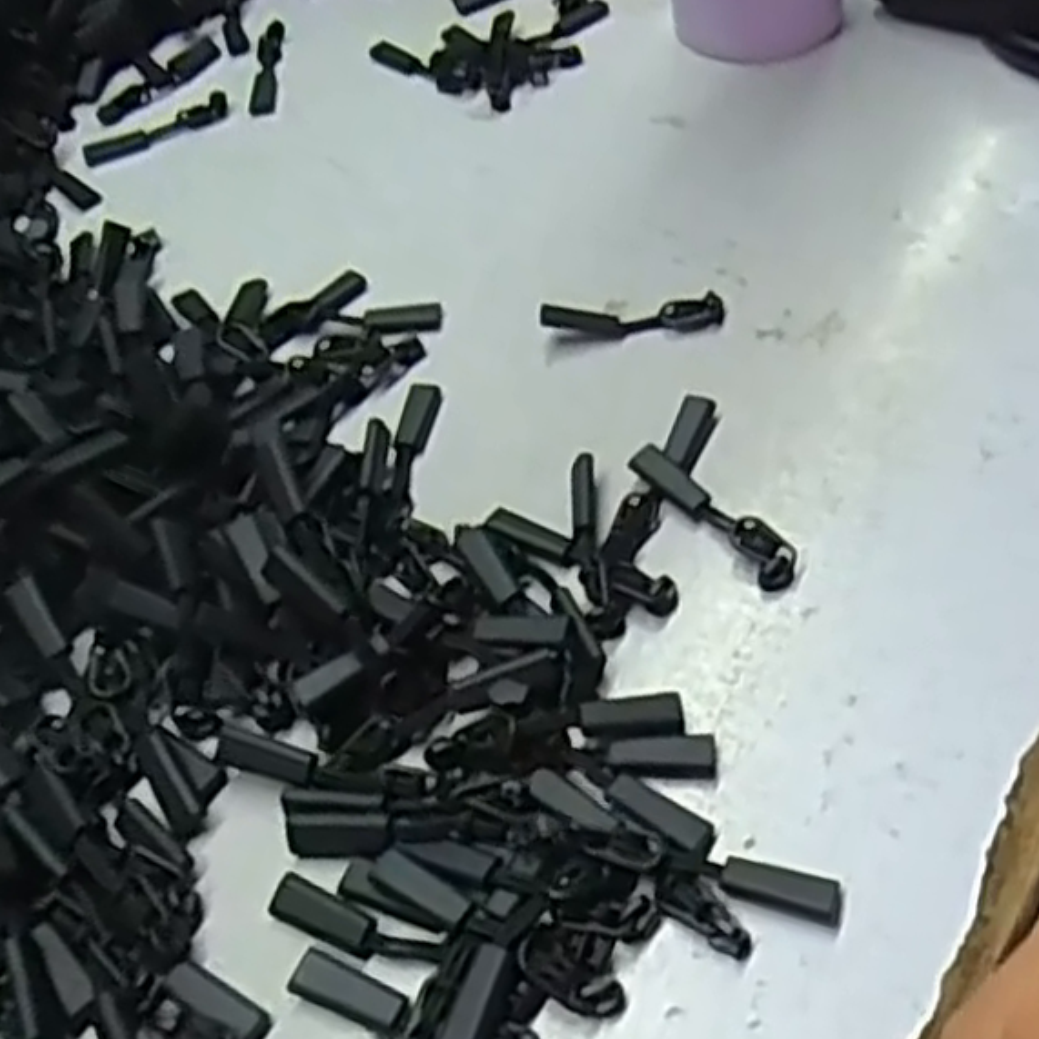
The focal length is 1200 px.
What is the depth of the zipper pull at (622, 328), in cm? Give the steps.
Edge pixels: (541, 325), (725, 311)
Actual size ≈ 5.5 cm
Size in the image = sqrt((725 - 541)^2 + (325 - 311)^2) = 185 px
Depth = focal length * actual size / size in the image = 1200 * 5.5 / 185 = 35.7 cm
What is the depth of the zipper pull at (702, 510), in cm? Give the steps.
Edge pixels: (643, 447), (793, 583)
Actual size ≈ 5.2 cm
Size in the image = sqrt((793 - 643)^2 + (583 - 447)^2) = 202 px
Depth = focal length * actual size / size in the image = 1200 * 5.2 / 202 = 30.9 cm
